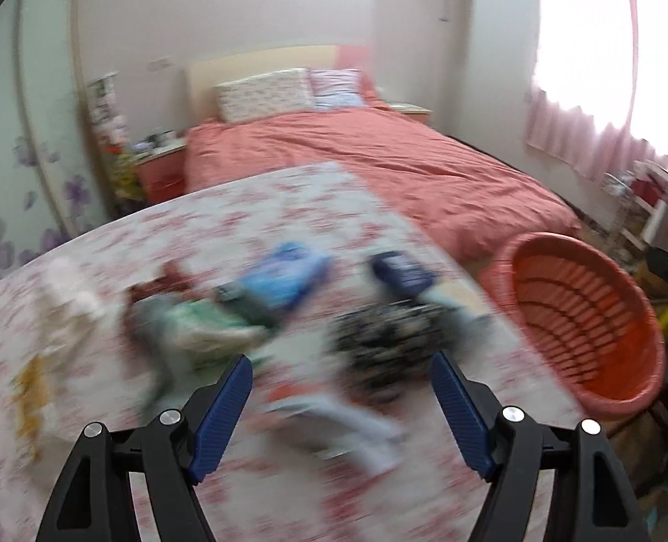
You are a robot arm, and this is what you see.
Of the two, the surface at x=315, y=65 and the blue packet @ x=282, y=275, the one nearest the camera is the blue packet @ x=282, y=275.
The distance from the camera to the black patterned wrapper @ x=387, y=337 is 7 in.
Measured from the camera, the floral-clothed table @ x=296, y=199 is 15 in away.
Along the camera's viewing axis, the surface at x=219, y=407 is 3 in out.
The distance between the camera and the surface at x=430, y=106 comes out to 104 in.
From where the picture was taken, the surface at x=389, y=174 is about 42 in away.
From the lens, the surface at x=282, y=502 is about 5 in away.
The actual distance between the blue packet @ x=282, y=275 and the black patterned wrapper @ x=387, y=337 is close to 4 in.
